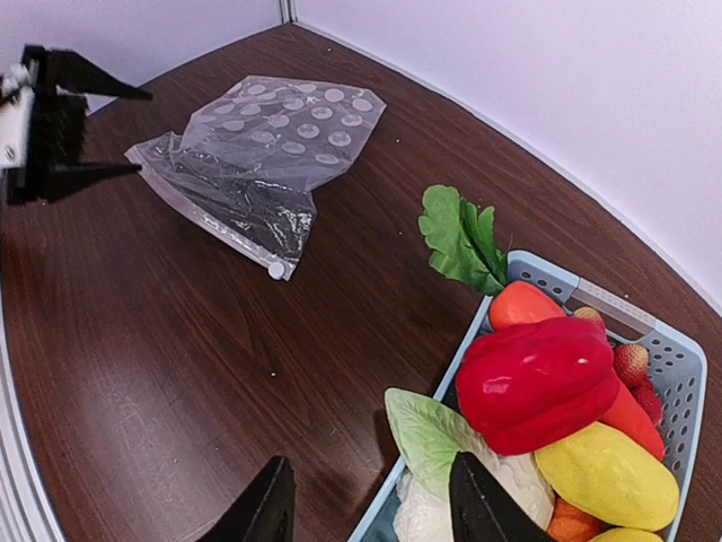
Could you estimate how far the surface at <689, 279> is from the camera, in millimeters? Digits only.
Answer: 371
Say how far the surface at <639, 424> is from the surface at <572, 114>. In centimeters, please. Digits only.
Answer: 38.8
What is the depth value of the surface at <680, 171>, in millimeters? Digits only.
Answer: 335
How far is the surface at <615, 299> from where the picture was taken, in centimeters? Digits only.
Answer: 26.0
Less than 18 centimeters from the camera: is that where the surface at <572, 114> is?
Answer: No
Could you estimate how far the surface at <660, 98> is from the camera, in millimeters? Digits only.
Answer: 312
